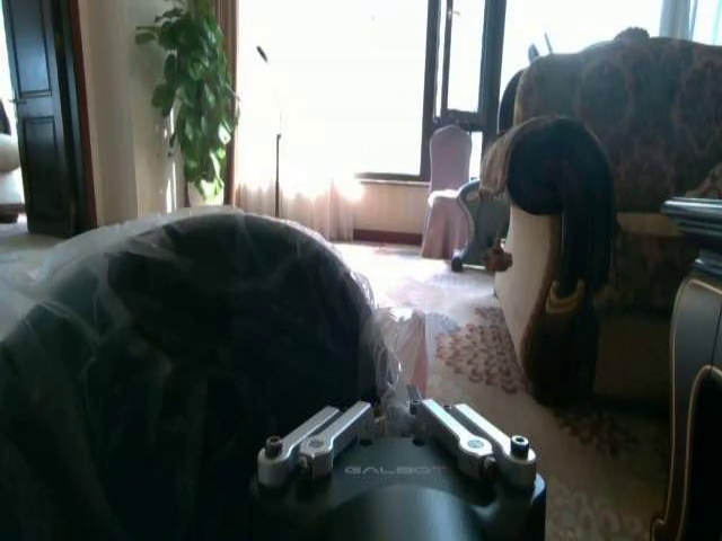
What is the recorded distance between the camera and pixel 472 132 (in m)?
3.609

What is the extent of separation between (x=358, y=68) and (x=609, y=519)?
3.619 metres

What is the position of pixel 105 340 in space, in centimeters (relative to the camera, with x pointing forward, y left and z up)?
(18.3, 12.9, -2.4)

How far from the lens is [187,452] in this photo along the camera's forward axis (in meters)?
0.190

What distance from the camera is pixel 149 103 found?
3.318m

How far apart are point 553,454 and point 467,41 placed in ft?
10.730

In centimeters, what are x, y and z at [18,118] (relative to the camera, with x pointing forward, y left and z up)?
(328.7, 307.4, 106.7)

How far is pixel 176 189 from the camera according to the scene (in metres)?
3.726

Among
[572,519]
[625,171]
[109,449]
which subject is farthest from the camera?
[625,171]

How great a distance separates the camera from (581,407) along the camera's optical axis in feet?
3.732

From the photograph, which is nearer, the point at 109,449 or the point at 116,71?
the point at 109,449

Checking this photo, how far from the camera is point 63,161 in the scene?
324.0cm

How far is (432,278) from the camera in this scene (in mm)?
2498

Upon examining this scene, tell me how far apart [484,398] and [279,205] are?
3.128 m

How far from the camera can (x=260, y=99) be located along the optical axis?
3.848 metres

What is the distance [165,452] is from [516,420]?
3.494 feet

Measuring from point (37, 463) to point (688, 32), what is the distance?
4.102 meters

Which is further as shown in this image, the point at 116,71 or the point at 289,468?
the point at 116,71

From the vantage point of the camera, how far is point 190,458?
191 mm

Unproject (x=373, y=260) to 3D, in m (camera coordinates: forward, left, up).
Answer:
(2.926, -0.088, 0.101)

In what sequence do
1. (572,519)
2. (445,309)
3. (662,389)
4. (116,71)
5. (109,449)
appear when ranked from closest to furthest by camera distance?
(109,449) < (572,519) < (662,389) < (445,309) < (116,71)

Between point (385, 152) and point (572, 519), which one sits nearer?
point (572, 519)

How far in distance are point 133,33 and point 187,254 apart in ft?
12.544
